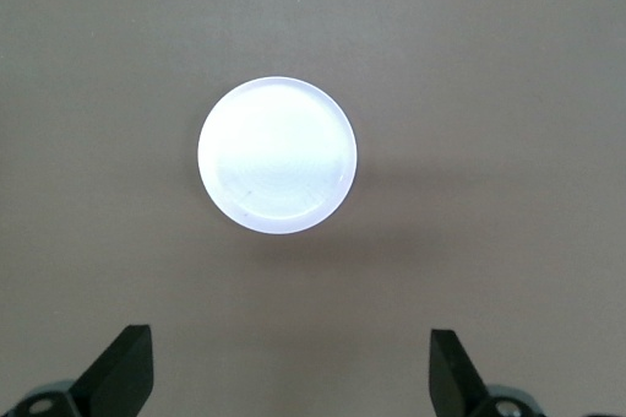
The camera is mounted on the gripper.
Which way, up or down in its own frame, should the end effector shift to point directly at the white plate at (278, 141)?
Up
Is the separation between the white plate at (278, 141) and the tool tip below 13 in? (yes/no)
No
